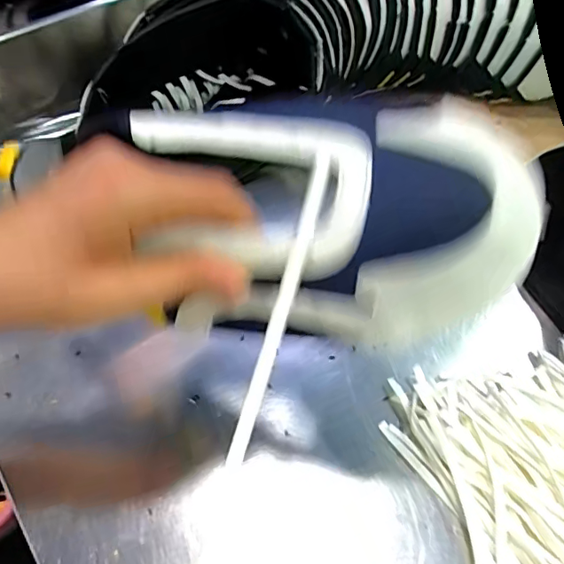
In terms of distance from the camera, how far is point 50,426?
15.45 inches

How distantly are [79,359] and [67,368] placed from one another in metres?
0.011

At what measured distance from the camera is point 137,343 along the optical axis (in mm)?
393

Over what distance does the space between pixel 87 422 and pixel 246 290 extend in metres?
0.233

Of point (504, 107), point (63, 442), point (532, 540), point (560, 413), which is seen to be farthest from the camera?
point (504, 107)

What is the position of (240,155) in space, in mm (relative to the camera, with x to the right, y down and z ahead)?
(-18, -56, 227)

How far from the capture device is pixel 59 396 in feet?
1.292

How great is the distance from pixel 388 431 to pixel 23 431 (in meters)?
0.271

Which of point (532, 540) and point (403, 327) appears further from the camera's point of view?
point (532, 540)

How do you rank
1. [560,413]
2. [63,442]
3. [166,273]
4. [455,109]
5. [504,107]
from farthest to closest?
[504,107], [63,442], [560,413], [455,109], [166,273]

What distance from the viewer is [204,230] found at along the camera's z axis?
0.213m

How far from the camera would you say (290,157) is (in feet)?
0.739

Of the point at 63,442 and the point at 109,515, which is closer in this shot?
the point at 109,515

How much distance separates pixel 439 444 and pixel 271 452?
113mm

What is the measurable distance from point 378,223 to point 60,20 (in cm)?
40.9

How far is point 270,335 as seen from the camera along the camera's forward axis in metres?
0.213

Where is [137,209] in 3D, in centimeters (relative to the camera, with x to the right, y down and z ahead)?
(-5.5, -2.8, 19.6)

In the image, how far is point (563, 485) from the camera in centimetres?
31.5

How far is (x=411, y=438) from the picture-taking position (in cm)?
35.2

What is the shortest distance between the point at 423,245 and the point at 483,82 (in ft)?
1.345

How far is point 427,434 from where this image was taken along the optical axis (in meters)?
0.350

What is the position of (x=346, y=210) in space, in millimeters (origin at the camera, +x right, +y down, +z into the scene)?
(27, -30, 215)
